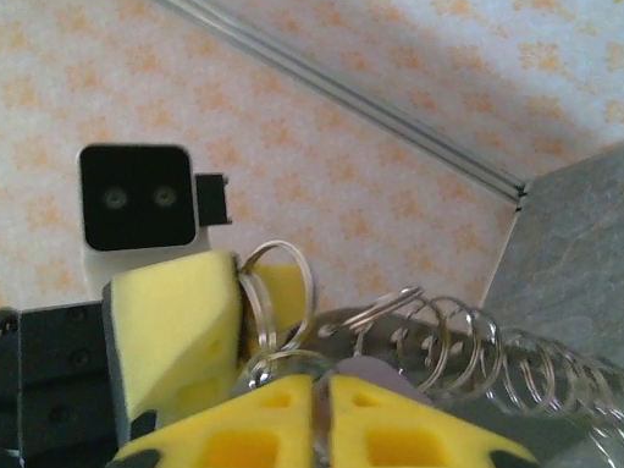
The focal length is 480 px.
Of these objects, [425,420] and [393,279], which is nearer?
[425,420]

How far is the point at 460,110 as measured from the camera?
0.71 m

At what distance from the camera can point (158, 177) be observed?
0.616 ft

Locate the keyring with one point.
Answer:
(261, 295)

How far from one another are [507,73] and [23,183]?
0.70 m

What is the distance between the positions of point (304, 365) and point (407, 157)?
75.6cm

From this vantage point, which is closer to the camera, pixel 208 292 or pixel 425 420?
pixel 425 420

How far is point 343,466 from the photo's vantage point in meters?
0.06

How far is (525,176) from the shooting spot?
2.622 feet

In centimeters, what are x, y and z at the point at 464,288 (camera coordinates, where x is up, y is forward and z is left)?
(-9.4, 81.3, -26.1)

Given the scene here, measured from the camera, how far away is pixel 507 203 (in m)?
0.84

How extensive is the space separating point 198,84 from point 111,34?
0.514 ft

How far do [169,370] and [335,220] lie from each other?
694 mm

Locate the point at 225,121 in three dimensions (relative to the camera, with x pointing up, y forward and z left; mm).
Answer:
(183, 776, 141)

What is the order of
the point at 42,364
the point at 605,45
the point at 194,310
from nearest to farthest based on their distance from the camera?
the point at 194,310
the point at 42,364
the point at 605,45

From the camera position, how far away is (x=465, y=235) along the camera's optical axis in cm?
82.3

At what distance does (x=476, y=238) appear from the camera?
2.708 feet

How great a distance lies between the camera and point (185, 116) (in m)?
0.77
